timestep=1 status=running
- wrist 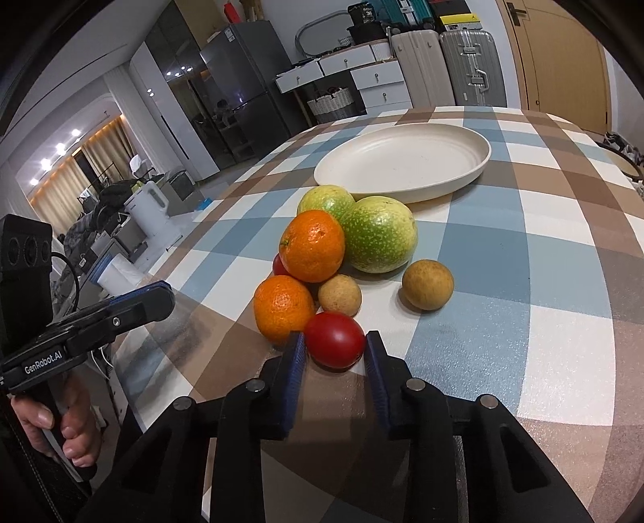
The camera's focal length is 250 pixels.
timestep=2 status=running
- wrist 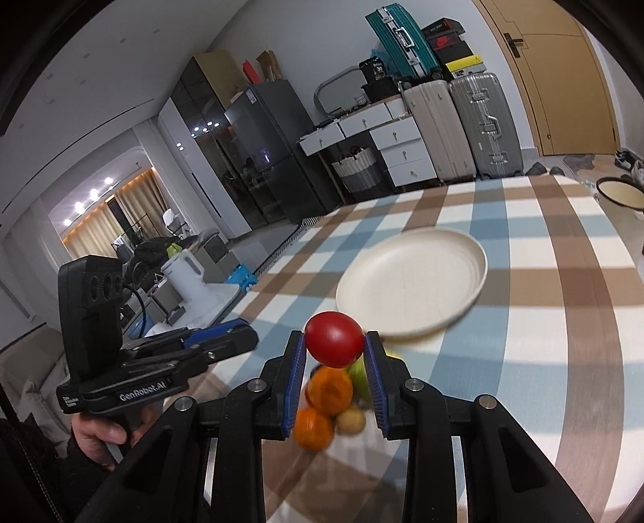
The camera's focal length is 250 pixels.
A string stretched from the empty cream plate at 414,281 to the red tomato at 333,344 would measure 22.6 centimeters.
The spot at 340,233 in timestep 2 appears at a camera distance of 56.7 centimeters.
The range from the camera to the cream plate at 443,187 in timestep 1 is 17.1 centimeters.
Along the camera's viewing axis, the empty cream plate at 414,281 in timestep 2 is 31.2 centimeters out.
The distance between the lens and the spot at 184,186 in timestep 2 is 294.9 centimeters.
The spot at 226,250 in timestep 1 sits 27.4 centimeters from the camera.
